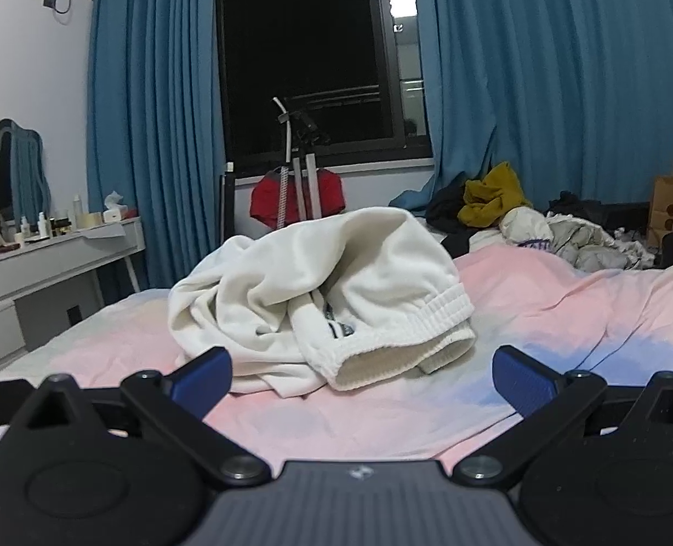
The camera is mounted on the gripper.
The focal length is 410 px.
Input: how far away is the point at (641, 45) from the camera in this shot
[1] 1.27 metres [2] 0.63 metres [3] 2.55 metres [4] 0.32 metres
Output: [1]
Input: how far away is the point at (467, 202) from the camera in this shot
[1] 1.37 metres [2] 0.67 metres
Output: [1]
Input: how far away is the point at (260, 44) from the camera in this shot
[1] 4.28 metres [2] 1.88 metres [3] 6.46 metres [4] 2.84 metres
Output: [2]
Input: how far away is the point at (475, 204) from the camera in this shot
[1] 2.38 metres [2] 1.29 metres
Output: [2]
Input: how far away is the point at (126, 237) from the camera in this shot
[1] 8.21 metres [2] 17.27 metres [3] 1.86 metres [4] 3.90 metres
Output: [3]
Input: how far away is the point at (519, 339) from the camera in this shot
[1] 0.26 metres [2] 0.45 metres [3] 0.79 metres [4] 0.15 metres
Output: [2]
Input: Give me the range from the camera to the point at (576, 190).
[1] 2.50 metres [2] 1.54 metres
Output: [2]
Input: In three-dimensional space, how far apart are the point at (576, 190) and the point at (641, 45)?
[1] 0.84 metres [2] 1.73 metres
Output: [1]
